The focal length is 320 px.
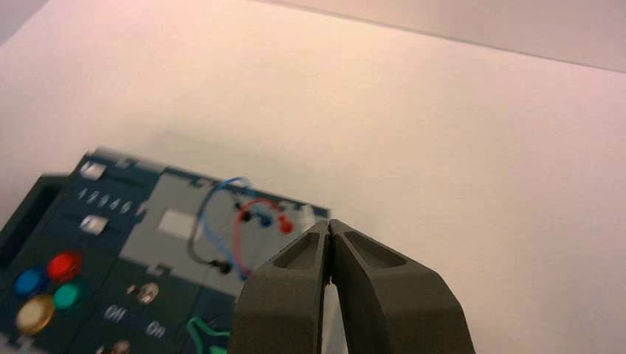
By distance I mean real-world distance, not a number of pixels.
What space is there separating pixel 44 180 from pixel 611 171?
71.8cm

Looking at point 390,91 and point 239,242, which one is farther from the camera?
point 390,91

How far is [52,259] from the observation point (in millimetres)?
326

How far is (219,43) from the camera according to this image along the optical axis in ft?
1.855

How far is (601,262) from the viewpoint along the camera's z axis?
0.369m

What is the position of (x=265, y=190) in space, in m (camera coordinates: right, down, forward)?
(-0.064, 0.022, 0.439)

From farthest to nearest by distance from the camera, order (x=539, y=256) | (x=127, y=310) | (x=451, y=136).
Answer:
1. (x=451, y=136)
2. (x=539, y=256)
3. (x=127, y=310)

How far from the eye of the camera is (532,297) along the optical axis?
0.358m

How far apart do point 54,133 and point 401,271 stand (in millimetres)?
621

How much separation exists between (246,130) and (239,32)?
0.714 ft

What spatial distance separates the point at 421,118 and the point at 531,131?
15.4 centimetres

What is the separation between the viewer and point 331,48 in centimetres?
54.2

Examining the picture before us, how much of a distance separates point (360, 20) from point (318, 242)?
1.811ft

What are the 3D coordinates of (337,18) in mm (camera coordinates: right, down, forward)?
(48, -287, 572)

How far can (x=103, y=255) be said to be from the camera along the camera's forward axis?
0.325m

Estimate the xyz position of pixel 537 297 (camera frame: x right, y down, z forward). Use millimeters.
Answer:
(260, 141, 358)

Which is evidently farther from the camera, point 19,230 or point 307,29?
point 307,29

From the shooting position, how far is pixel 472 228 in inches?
15.57

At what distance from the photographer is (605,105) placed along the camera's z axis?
0.458m

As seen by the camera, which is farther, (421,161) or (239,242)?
(421,161)

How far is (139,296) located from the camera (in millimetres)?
306

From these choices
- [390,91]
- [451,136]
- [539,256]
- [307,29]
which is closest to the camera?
[539,256]

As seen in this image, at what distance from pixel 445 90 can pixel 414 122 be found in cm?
8.1
